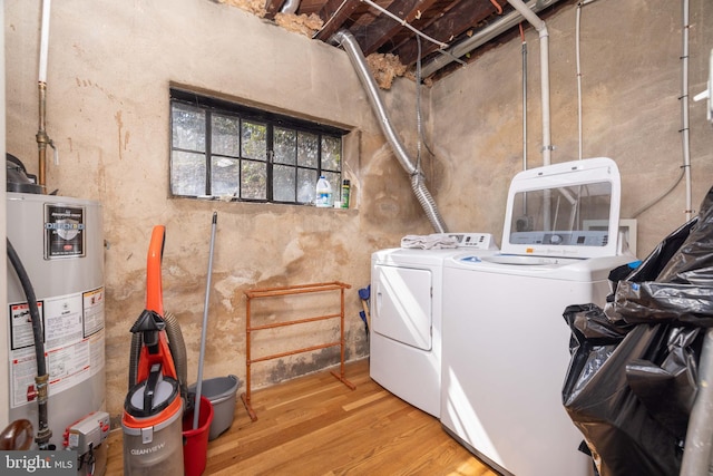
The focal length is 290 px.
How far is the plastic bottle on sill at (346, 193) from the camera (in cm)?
235.2
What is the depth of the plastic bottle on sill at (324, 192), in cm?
227.1
